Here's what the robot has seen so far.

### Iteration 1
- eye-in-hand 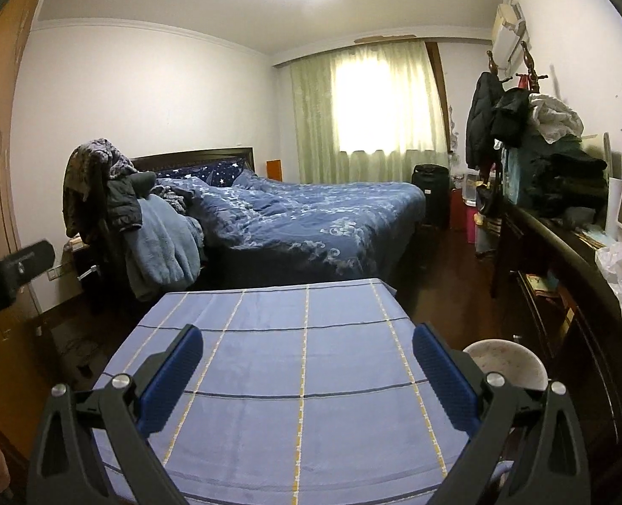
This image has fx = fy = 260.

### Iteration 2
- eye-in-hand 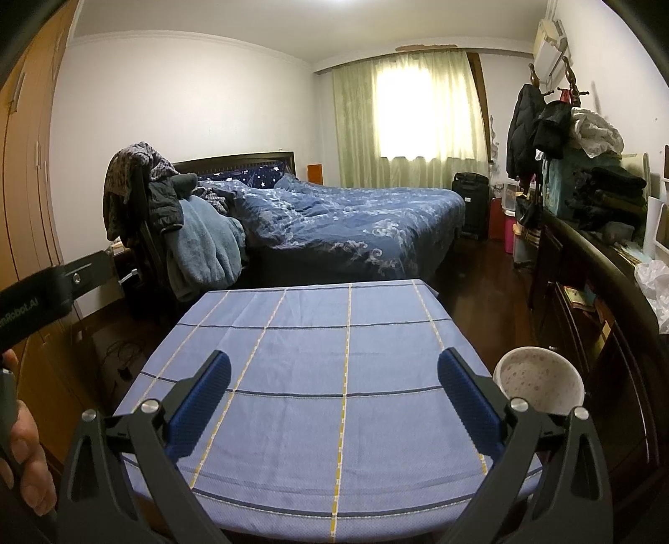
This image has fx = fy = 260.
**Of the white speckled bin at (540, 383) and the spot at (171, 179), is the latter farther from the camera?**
yes

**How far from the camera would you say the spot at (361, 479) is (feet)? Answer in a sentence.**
In camera coordinates, the spot at (361, 479) has a depth of 0.7 ft.

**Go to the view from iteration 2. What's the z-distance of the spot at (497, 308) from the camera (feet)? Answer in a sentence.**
The depth of the spot at (497, 308) is 4.5 ft.

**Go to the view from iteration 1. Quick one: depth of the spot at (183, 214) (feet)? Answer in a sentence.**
The range from the camera to the spot at (183, 214) is 3.3 ft.

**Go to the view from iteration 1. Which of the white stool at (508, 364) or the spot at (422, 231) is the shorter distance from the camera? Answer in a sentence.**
Comparing how far the white stool at (508, 364) and the spot at (422, 231) are from the camera, the nearer is the white stool at (508, 364).

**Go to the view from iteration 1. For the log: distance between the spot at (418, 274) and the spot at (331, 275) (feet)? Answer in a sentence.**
The actual distance between the spot at (418, 274) and the spot at (331, 275) is close to 4.1 ft.

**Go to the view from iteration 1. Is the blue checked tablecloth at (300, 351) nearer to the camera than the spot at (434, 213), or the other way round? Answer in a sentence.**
Between the spot at (434, 213) and the blue checked tablecloth at (300, 351), the lens is nearest to the blue checked tablecloth at (300, 351).

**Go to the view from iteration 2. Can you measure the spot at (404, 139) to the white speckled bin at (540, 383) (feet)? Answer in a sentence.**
Between the spot at (404, 139) and the white speckled bin at (540, 383), the distance is 10.7 ft.

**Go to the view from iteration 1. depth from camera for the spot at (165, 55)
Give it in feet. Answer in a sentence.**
The spot at (165, 55) is at a depth of 5.9 ft.

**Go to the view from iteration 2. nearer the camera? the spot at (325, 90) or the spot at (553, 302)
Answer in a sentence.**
Looking at the spot at (325, 90) and the spot at (553, 302), what sits nearer the lens is the spot at (553, 302).

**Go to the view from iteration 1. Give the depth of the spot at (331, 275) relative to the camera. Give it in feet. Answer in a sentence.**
The z-distance from the camera to the spot at (331, 275) is 2.6 ft.

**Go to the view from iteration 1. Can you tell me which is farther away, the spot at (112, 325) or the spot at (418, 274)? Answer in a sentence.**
Comparing the spot at (418, 274) and the spot at (112, 325), the more distant object is the spot at (418, 274).

